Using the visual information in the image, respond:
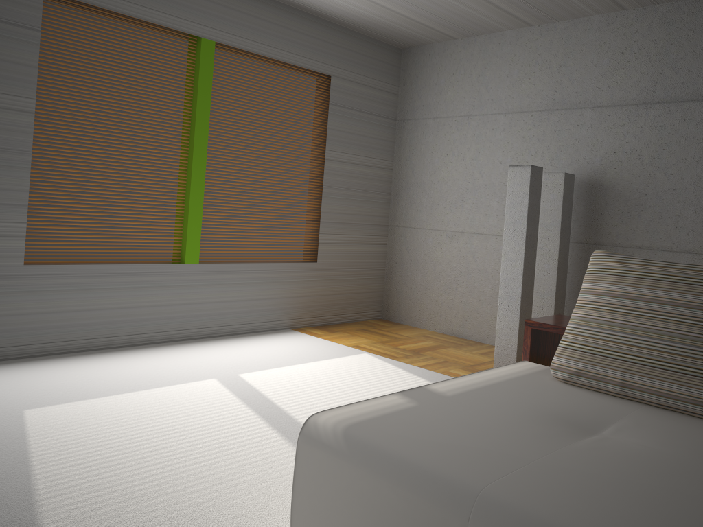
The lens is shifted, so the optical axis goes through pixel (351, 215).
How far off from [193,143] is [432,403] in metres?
3.58

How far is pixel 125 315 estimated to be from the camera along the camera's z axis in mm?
4820

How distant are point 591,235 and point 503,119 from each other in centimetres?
145

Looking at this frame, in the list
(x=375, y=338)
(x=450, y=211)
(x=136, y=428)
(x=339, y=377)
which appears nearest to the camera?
(x=136, y=428)

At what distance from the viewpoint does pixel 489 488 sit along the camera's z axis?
5.20 ft

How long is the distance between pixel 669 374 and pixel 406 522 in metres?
1.34

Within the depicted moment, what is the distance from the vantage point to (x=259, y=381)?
4.18m

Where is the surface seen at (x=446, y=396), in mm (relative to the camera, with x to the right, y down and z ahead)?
(371, 710, 2366)

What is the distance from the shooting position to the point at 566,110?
5.60 meters

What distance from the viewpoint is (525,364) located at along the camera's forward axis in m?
3.02

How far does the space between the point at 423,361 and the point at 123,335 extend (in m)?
2.45

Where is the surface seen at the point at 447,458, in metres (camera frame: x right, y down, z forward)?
(0.28, 0.71, 1.76)

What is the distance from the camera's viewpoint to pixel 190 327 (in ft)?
17.2

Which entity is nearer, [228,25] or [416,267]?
[228,25]

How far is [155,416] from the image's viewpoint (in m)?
3.35

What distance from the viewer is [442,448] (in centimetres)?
183

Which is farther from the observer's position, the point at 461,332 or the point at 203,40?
the point at 461,332

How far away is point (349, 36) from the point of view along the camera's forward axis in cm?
641

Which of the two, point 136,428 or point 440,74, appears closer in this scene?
point 136,428

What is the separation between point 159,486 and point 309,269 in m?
3.72

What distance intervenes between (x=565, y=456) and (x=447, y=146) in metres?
4.91

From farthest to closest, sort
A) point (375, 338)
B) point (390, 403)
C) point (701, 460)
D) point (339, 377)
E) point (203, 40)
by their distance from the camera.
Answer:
point (375, 338)
point (203, 40)
point (339, 377)
point (390, 403)
point (701, 460)

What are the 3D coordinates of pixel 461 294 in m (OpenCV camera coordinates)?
(1.14, 0.82, 6.30)
